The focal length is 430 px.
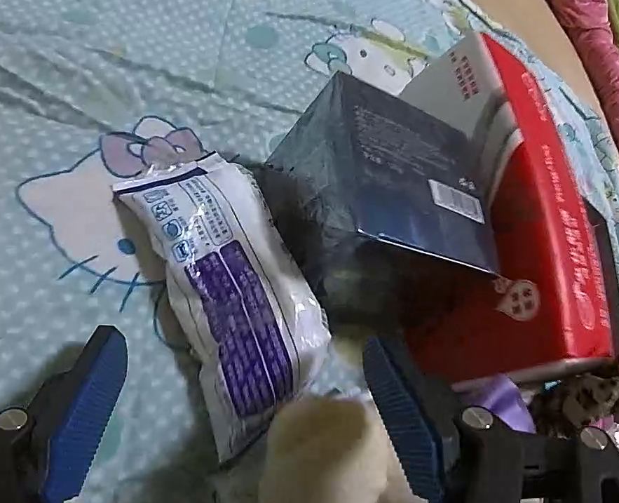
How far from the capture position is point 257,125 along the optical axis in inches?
7.83

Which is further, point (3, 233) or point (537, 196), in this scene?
point (537, 196)

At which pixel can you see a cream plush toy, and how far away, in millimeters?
(323, 459), 108 millimeters

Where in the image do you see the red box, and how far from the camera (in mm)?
[547,235], 155 mm

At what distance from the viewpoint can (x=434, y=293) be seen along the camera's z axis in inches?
6.63

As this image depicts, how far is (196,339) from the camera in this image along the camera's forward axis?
136mm

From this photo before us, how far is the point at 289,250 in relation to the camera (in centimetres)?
15.7

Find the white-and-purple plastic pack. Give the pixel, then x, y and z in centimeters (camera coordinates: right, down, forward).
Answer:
(232, 291), at (-2.4, 1.3, 13.6)

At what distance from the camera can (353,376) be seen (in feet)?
0.61

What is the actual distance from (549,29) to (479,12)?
1.283 feet

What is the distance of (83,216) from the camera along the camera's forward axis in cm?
13.5

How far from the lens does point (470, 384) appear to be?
0.542ft

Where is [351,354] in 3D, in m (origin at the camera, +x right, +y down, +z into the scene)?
(0.019, 0.046, 0.189)

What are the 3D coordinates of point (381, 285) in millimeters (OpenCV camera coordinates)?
(26, 13, 158)

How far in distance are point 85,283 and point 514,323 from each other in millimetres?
158

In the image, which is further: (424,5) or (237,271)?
(424,5)

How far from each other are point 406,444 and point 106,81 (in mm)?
167

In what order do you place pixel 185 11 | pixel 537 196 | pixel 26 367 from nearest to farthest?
pixel 26 367 → pixel 537 196 → pixel 185 11

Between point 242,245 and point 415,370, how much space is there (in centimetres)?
7.1

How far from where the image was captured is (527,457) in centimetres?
7.4
